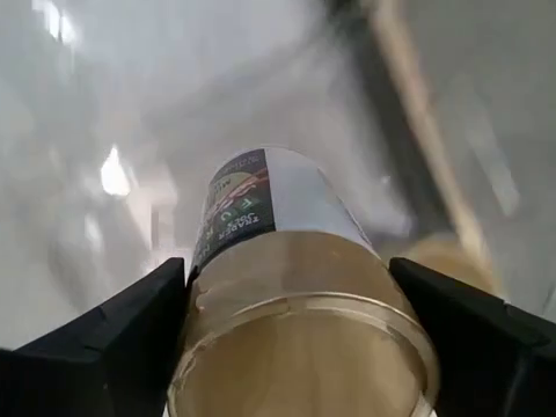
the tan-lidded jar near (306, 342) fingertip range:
37 millimetres
